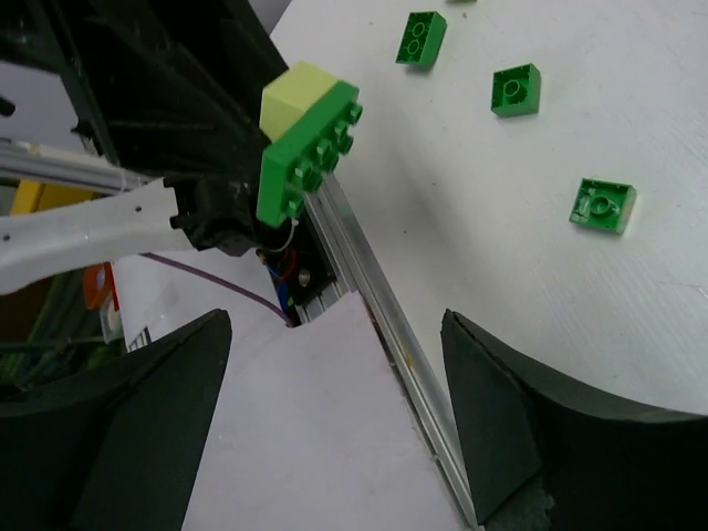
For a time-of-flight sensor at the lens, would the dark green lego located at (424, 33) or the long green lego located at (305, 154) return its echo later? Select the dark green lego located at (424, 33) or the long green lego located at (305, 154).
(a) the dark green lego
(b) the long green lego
(a) the dark green lego
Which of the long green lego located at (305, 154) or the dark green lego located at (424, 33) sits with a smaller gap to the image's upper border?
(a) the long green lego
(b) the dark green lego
(b) the dark green lego
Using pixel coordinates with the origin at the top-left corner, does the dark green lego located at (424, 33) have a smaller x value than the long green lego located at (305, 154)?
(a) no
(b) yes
(a) no
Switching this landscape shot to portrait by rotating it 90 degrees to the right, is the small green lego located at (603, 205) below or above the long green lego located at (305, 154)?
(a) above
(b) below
(b) below
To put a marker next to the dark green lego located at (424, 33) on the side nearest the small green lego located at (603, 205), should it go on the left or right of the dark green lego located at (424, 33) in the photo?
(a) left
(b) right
(b) right
